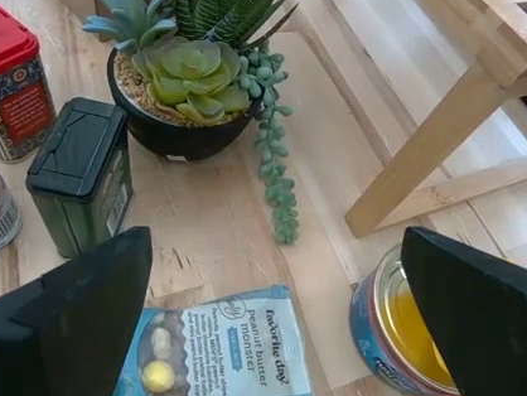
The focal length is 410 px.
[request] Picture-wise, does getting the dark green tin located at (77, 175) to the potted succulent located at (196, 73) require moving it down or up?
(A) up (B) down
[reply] A
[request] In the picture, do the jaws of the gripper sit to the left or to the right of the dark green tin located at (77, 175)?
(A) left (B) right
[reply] B
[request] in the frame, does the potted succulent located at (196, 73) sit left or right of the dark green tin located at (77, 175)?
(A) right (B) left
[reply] A
